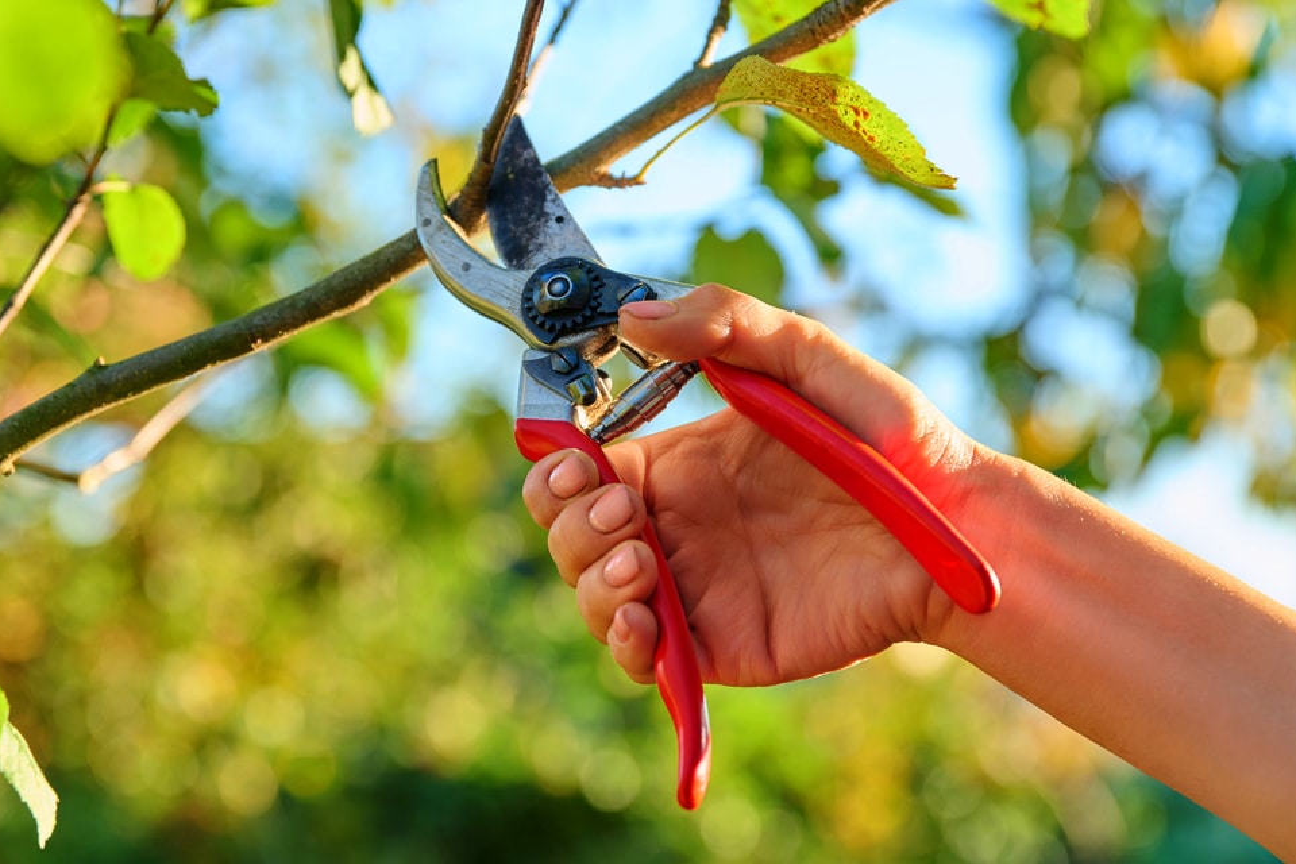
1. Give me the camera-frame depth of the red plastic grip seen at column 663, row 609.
22.2 inches.
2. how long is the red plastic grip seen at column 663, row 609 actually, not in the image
4.5 inches or so.
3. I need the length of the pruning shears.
Approximately 8.8 inches.
